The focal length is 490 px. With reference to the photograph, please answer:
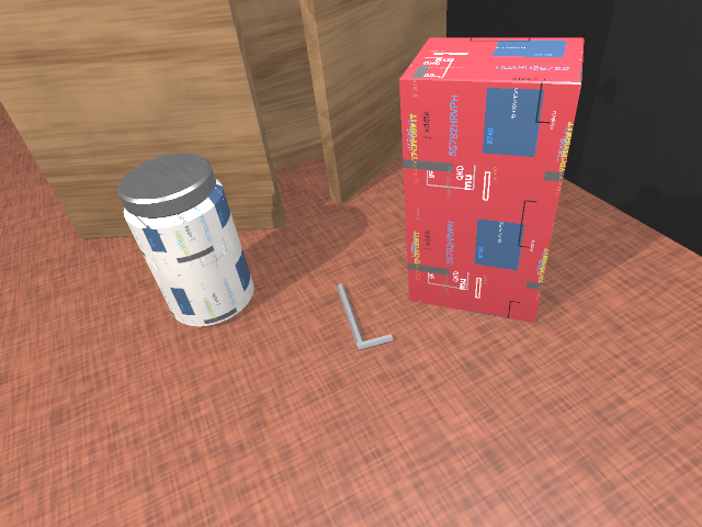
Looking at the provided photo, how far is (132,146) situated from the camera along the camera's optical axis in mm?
439

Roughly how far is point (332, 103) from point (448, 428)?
11.51 inches

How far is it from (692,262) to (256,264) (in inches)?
14.38

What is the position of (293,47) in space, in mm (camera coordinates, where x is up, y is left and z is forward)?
(336, 90, 772)

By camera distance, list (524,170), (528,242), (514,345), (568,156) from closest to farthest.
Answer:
(524,170) < (528,242) < (514,345) < (568,156)

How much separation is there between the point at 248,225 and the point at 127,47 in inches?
7.17

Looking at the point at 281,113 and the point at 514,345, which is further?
the point at 281,113

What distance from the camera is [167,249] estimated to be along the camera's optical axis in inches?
13.46

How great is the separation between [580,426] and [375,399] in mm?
127

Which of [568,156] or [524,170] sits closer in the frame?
[524,170]

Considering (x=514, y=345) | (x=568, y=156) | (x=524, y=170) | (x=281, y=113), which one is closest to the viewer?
(x=524, y=170)

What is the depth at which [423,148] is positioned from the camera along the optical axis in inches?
11.99

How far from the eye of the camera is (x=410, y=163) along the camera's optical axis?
314mm

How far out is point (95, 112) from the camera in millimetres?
419

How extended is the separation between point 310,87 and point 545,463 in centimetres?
60.5

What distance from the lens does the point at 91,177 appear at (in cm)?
46.2

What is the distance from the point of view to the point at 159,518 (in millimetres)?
287

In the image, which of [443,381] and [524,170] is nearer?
[524,170]

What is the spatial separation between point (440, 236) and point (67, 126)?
335 millimetres

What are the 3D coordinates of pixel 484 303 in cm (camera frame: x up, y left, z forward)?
(-3.0, -10.0, 37.0)

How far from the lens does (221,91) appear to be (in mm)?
402

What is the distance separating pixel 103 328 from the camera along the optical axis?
16.20 inches

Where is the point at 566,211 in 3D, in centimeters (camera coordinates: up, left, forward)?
(4.9, -20.2, 46.4)
